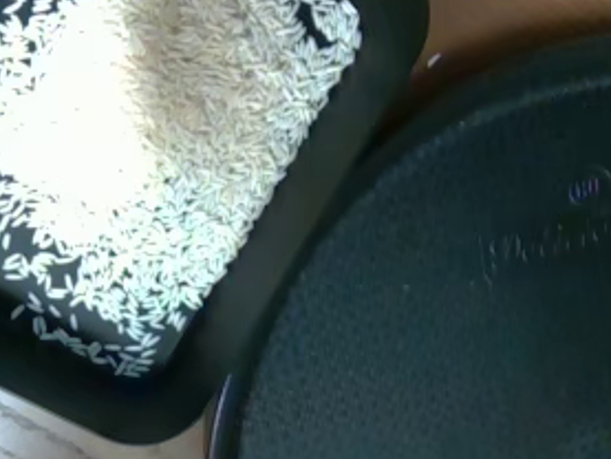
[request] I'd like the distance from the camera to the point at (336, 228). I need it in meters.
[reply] 0.281
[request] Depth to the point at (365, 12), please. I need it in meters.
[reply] 0.275
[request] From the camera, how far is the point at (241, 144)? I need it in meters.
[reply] 0.269
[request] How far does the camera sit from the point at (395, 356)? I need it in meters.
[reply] 0.297
